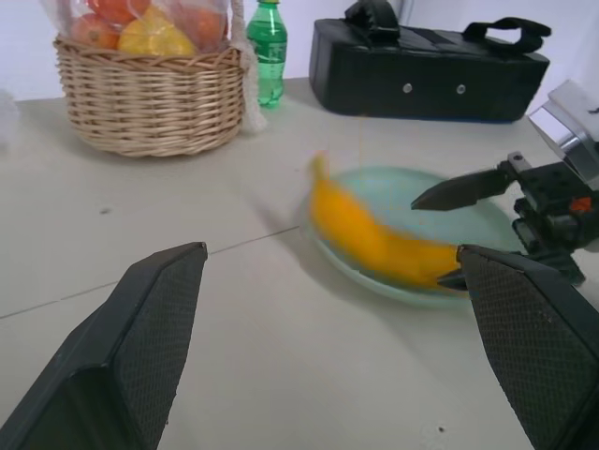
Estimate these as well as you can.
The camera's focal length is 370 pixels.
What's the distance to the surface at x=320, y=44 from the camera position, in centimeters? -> Looks like 57.5 centimeters.
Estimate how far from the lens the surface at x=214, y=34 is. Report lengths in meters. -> The surface at x=214, y=34 sits about 0.405 meters away.
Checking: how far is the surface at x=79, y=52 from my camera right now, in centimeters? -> 35.1 centimeters, roughly.
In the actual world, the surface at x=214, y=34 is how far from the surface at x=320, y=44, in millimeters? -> They're about 224 millimeters apart.
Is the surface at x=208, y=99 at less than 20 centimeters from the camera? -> No
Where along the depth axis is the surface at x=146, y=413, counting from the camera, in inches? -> I'd say 2.6 inches.
